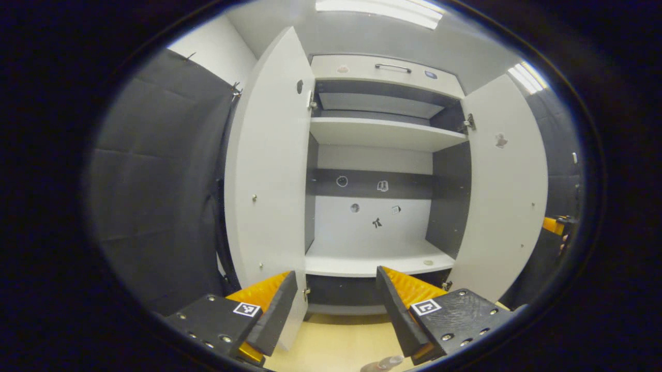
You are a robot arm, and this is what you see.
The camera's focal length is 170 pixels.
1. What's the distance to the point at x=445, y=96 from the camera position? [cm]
approximately 36.5cm
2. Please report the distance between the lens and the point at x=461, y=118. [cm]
approximately 37.4cm
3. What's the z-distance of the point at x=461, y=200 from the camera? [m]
approximately 0.417m
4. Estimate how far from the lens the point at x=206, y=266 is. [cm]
approximately 66.4cm
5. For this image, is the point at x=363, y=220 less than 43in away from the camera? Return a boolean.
true
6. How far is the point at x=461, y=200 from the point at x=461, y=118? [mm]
approximately 314mm
